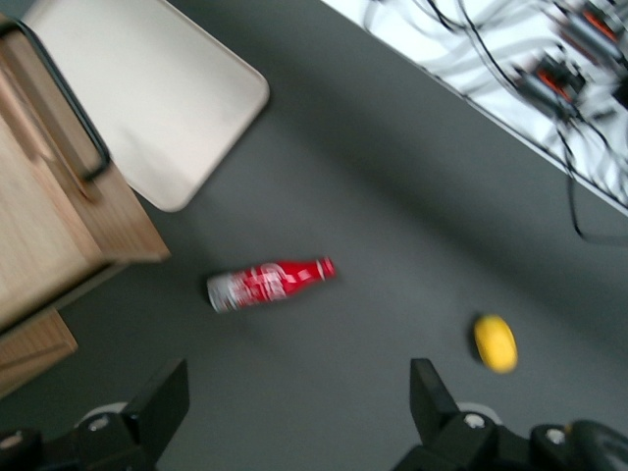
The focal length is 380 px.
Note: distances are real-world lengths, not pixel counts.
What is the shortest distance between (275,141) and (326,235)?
0.173 meters

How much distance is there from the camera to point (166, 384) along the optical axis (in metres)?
0.124

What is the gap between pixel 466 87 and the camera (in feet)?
2.011

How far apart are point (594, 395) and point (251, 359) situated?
0.562 metres

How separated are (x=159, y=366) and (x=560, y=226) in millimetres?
693

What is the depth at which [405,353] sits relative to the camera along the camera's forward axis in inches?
24.08

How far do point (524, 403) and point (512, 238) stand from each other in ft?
0.886

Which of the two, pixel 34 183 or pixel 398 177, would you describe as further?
pixel 398 177

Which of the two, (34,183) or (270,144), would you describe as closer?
(34,183)

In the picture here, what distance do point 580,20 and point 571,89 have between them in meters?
0.107

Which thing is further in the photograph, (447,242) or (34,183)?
(447,242)

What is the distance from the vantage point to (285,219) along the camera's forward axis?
613 mm

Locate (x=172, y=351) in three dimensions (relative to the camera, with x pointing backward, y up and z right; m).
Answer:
(-0.610, -0.188, -0.237)

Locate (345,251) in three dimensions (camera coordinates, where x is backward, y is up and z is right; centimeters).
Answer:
(-61.3, -2.5, 4.4)

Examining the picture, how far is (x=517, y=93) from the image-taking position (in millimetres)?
611

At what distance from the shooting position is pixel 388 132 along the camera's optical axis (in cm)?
61.5

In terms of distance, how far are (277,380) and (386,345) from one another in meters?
0.185

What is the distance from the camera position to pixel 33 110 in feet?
1.059

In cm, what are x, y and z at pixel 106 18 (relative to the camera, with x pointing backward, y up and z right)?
(-61.3, 35.7, -34.7)

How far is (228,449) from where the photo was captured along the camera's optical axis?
0.609 meters

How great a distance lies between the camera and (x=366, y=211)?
2.012 ft
